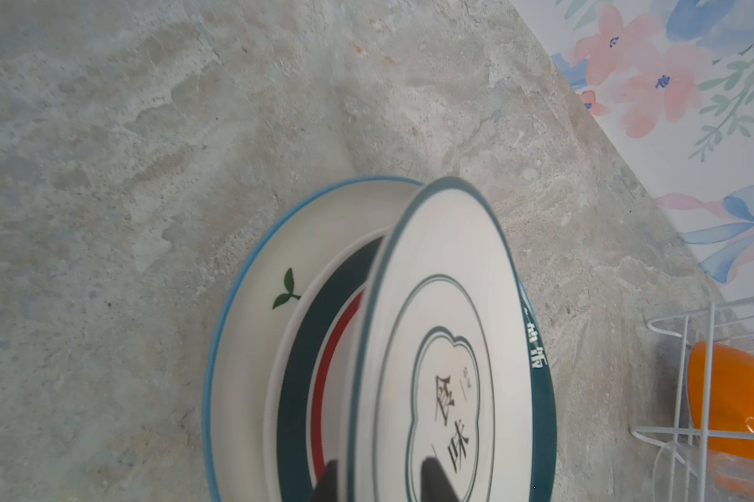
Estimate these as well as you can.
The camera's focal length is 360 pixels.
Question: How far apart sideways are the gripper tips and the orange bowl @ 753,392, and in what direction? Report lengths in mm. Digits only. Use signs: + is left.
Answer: -331

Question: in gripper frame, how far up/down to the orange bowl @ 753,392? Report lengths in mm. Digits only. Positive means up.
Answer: -140

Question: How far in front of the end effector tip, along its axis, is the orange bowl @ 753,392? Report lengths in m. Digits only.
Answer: 0.172

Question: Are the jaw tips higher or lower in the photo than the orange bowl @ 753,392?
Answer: lower

